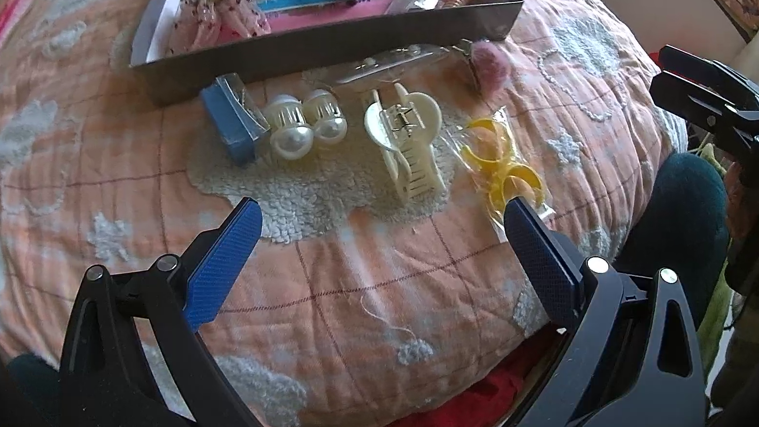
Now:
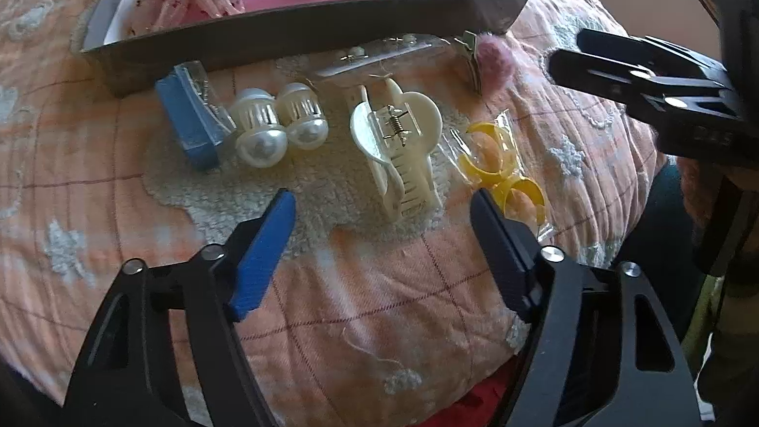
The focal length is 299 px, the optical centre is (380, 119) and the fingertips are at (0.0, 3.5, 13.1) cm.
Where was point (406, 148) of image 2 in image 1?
[412, 139]
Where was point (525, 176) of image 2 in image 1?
[522, 163]
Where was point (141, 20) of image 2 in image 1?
[179, 41]
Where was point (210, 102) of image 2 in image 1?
[247, 107]
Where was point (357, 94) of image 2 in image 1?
[370, 96]
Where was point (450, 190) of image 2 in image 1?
[455, 177]
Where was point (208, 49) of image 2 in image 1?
[240, 64]
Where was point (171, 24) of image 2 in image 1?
[207, 44]
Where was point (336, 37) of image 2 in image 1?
[351, 50]
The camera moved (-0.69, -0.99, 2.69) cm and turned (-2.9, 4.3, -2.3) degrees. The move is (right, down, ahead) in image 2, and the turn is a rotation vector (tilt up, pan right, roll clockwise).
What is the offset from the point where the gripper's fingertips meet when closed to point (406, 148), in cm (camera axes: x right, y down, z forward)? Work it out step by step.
Same point in image 1: (412, 139)
Lens distortion: small
Without the rotation = (412, 139) rotated by (2.9, -4.3, 2.3) degrees = (389, 125)
Parallax in y = 125 − 148 = -23 px
Pixels from centre = 125 − 119 = 6 px
Depth = (focal length × move down − pixels from centre × move ahead) ÷ parallax = (299 × (-0.99) − 6 × 2.69) ÷ (-23) = (-296.01 − 16.14) ÷ (-23) = -312.15 ÷ (-23) = 13.6 cm
Right of the camera = (x − centre x) × depth ÷ focal length = (406 − 380) × 13.6 ÷ 299 = 1.2 cm
Down from the camera = (y − centre y) × depth ÷ focal length = (148 − 119) × 13.6 ÷ 299 = 1.3 cm
From the fingertips = (right, down, depth) − fingertips = (1.2, 1.3, 13.6) − (0.0, 3.5, 13.1) = (1.2, -2.2, 0.5) cm
If I closed now, would that point be between the fingertips? no
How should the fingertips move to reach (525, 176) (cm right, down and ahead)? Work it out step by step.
Same point in image 1: (522, 163)
Lens distortion: significant, but it mostly cancels in the depth
Without the rotation = (522, 163) rotated by (2.9, -4.3, 2.3) degrees = (493, 151)
Parallax in x = 493 − 525 = -32 px
Pixels from centre = 493 − 380 = 113 px
Depth = (focal length × move right − pixels from centre × move ahead) ÷ parallax = (299 × (-0.69) − 113 × 2.69) ÷ (-32) = (-206.31 − 303.97) ÷ (-32) = -510.28 ÷ (-32) = 15.9 cm
Right of the camera ≈ 8.5 cm
Down from the camera ≈ 3.3 cm
From the fingertips = (right, down, depth) − fingertips = (8.5, 3.3, 15.9) − (0.0, 3.5, 13.1) = (8.5, -0.2, 2.8) cm
If I closed now, would that point be between the fingertips? no
